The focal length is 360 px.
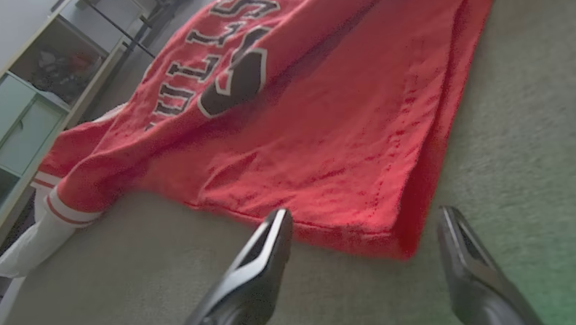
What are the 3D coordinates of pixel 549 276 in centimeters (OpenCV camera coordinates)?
(7.2, 3.2, 8.8)

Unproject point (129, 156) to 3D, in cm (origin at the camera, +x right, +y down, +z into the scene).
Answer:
(-10.8, -0.4, 27.5)

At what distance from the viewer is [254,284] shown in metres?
0.088

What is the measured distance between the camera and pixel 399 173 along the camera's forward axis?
0.428 ft

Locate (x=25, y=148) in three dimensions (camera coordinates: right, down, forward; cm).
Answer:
(-122.9, -6.8, 193.0)

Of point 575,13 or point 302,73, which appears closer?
point 575,13

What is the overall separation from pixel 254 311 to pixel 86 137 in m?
0.344

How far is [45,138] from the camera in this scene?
6.613 feet

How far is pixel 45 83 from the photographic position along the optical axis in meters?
2.304

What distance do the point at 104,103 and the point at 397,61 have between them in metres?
2.404

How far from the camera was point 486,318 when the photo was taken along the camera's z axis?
6.7cm

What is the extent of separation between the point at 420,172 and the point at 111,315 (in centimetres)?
20.9

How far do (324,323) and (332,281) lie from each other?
0.049 feet

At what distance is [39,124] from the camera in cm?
200.2

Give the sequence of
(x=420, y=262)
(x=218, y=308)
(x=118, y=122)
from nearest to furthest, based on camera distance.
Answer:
(x=218, y=308), (x=420, y=262), (x=118, y=122)

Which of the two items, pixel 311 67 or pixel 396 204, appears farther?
pixel 311 67

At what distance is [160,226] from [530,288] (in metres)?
0.221

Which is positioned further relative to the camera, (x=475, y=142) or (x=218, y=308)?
(x=475, y=142)

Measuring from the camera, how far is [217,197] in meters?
0.203

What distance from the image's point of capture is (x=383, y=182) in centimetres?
13.4

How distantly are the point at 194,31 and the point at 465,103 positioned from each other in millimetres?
252

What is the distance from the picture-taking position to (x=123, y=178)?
298mm

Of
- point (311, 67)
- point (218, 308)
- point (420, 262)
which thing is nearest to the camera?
point (218, 308)
